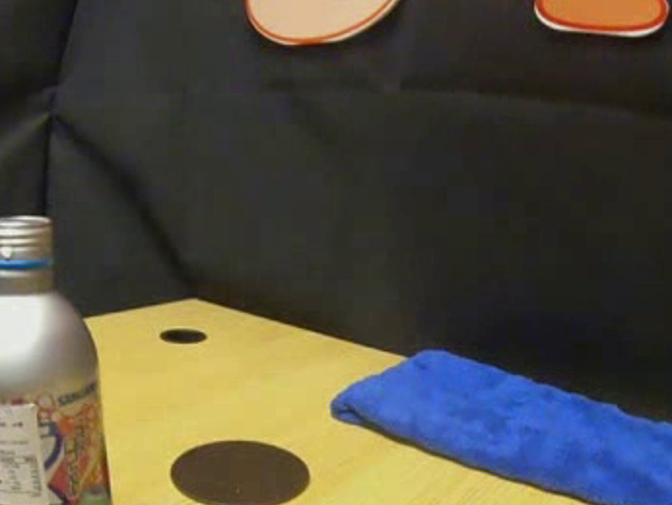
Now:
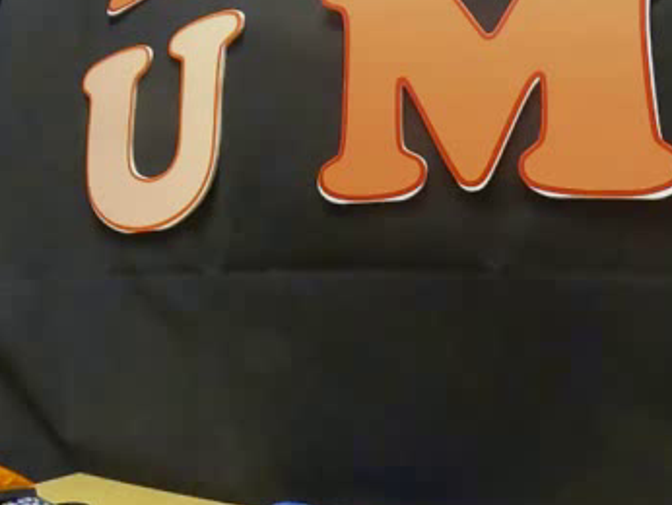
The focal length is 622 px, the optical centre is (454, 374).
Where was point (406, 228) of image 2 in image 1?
[633, 69]
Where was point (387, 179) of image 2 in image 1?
[620, 13]
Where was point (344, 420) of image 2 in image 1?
[527, 271]
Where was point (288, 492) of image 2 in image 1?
[439, 339]
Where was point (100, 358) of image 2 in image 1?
[239, 179]
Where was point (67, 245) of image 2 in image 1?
[214, 61]
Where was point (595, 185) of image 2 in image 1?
out of view
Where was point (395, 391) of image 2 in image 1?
[595, 246]
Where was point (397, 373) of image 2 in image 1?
[601, 226]
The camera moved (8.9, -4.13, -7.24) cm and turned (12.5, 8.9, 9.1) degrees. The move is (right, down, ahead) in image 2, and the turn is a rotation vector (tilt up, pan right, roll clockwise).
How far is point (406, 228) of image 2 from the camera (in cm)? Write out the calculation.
In image 1: (633, 69)
Lens distortion: too large to triangulate
Depth by eye ≈ 60.4 cm
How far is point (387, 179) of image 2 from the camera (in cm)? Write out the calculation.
In image 1: (620, 13)
Lens distortion: too large to triangulate
Depth by eye ≈ 60.1 cm
